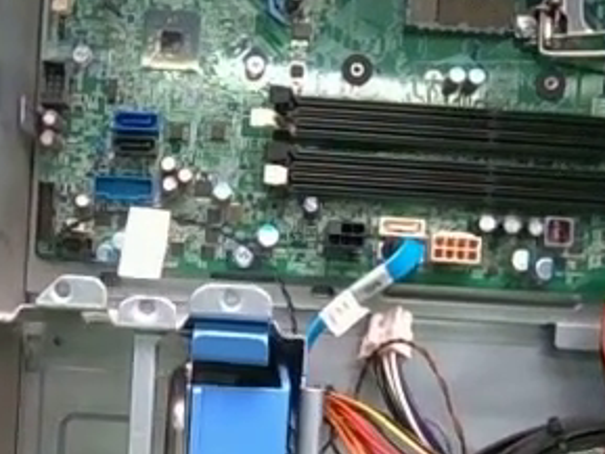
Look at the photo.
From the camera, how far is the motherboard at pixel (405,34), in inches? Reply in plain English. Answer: Measured from the camera, the motherboard at pixel (405,34) is 13.2 inches away.
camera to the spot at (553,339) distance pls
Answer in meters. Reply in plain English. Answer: Measured from the camera, the spot at (553,339) is 0.337 meters away.
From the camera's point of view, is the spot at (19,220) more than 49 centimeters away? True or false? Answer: False.
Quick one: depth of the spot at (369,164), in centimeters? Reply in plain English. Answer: The range from the camera to the spot at (369,164) is 32.4 centimeters.
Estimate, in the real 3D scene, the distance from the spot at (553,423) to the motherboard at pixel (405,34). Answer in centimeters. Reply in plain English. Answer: As the crow flies, the spot at (553,423) to the motherboard at pixel (405,34) is 15.7 centimeters.
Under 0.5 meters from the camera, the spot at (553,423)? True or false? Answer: True.
